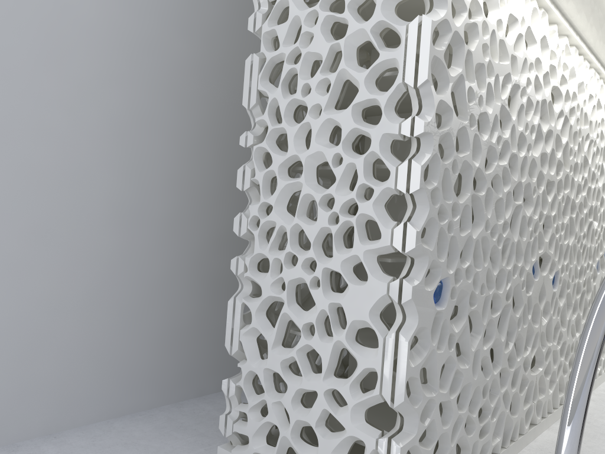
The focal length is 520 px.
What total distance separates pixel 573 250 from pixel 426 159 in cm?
289

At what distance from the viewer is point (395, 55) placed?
2.54 metres

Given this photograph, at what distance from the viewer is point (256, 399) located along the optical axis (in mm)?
3064

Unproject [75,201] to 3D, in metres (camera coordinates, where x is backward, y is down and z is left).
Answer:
(-3.51, -0.17, 1.52)

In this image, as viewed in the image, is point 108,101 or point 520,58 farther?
point 108,101

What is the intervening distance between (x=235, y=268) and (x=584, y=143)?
3.39 metres

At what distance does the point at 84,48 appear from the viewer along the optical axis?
11.5ft

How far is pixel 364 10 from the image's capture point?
10.2ft

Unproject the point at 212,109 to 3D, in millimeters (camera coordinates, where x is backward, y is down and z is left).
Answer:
(-4341, -977, 747)

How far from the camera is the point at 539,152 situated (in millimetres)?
3718

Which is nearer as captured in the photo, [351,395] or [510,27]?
[351,395]

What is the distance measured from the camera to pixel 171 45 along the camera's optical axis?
400 cm

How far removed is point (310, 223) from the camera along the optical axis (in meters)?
2.86

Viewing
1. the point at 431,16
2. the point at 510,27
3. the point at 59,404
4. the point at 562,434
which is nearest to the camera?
the point at 562,434

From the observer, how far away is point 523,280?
3629mm

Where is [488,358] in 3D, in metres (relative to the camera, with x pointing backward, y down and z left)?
(-3.21, 0.80, -1.14)

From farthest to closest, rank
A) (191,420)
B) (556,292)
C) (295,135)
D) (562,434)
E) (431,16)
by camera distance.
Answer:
1. (556,292)
2. (191,420)
3. (295,135)
4. (431,16)
5. (562,434)

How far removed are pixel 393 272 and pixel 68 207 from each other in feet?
7.26

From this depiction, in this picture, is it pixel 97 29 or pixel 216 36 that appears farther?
pixel 216 36

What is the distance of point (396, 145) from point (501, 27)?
0.95 meters

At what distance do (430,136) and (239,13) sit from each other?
271 cm

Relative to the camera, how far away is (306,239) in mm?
3745

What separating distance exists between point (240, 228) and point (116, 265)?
1.09 metres
